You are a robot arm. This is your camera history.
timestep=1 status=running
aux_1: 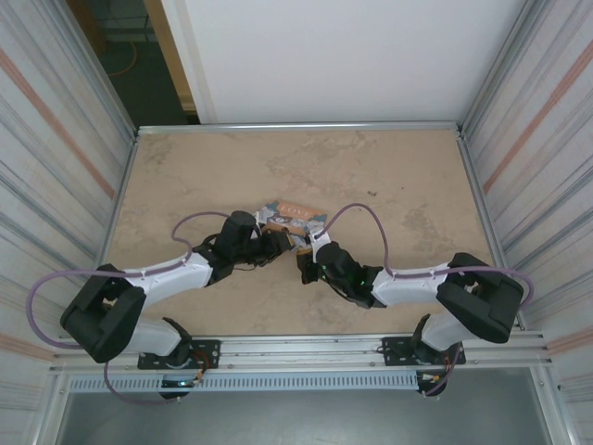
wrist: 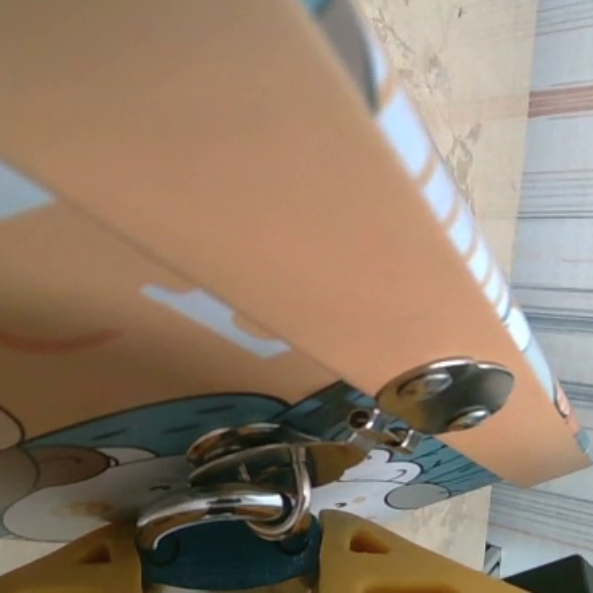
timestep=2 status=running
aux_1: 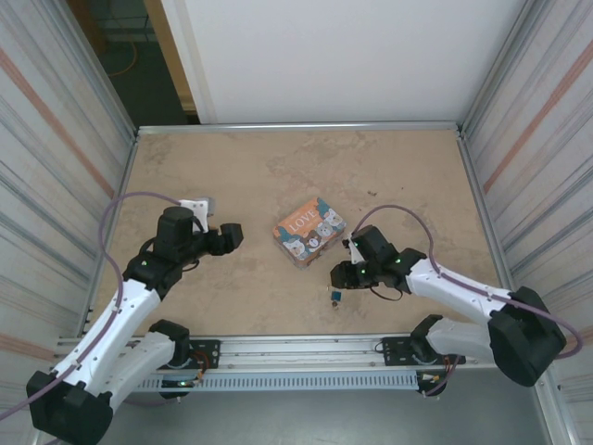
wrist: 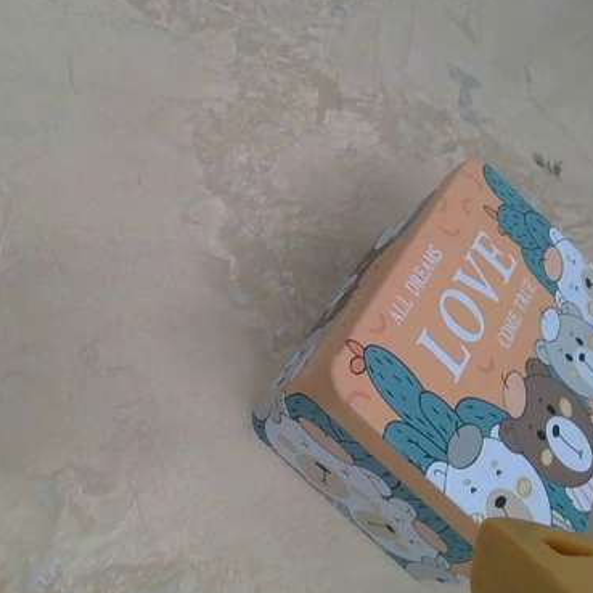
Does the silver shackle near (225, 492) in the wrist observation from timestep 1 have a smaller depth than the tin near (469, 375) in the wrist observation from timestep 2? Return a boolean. true
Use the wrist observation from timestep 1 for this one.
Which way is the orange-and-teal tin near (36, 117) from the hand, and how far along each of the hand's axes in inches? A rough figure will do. 0 inches to the left, 3 inches up, 1 inch back
